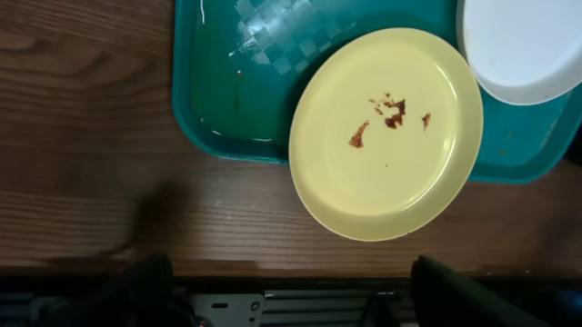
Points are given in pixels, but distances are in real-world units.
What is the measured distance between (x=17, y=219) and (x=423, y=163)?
361 millimetres

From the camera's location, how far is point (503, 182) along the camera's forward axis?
1.084 feet

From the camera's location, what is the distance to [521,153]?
33.5 centimetres

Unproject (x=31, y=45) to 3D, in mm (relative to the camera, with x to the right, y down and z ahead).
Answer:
(-177, -80, 198)

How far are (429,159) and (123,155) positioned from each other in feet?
0.916

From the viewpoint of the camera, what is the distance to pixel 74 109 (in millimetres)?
218

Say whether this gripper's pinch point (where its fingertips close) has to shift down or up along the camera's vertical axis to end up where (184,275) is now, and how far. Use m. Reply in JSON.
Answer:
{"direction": "down", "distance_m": 0.079}

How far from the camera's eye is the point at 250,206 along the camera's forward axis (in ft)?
0.932

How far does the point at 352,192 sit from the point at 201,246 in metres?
0.156

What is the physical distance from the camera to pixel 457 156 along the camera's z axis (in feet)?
0.951

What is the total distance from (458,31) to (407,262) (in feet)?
0.856

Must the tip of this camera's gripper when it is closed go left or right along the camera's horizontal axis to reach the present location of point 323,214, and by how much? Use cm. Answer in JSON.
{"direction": "right", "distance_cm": 2.9}

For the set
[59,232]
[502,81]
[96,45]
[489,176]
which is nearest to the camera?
[96,45]

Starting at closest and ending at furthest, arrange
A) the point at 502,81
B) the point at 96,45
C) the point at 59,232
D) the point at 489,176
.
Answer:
1. the point at 96,45
2. the point at 59,232
3. the point at 502,81
4. the point at 489,176

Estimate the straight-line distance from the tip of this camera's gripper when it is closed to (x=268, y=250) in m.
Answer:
0.222

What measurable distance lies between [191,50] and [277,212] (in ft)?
0.536

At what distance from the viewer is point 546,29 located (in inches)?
10.92

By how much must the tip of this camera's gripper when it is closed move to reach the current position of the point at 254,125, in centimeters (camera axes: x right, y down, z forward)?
(-3.2, -6.6, 15.6)

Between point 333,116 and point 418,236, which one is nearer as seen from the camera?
point 333,116

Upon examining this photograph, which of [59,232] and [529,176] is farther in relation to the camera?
[529,176]

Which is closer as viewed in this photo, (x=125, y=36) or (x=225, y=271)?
(x=125, y=36)

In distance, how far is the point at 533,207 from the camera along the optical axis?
378mm

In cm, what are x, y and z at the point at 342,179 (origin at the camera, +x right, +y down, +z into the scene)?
(4.7, 1.4, 27.6)

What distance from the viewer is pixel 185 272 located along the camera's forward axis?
29.5cm

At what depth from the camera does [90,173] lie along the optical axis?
23.8cm

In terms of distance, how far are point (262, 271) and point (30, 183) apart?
0.219 metres

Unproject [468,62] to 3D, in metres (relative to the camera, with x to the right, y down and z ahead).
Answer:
(0.155, -0.090, 0.258)
